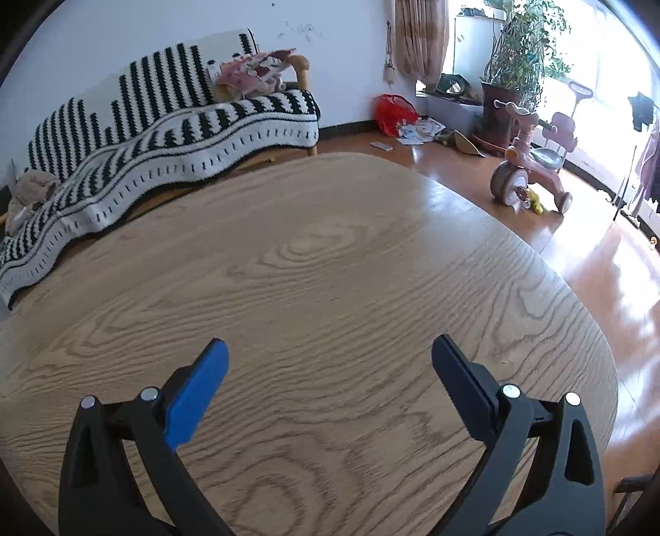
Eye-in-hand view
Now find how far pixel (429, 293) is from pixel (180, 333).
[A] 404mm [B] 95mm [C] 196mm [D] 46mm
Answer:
C
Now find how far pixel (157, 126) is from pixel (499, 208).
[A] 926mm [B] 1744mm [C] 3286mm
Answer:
B
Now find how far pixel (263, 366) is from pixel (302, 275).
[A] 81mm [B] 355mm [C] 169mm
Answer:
A
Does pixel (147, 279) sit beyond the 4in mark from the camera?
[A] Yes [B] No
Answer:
A
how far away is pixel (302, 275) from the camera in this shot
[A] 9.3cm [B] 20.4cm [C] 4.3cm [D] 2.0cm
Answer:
B
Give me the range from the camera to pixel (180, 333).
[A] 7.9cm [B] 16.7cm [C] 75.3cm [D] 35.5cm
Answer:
B
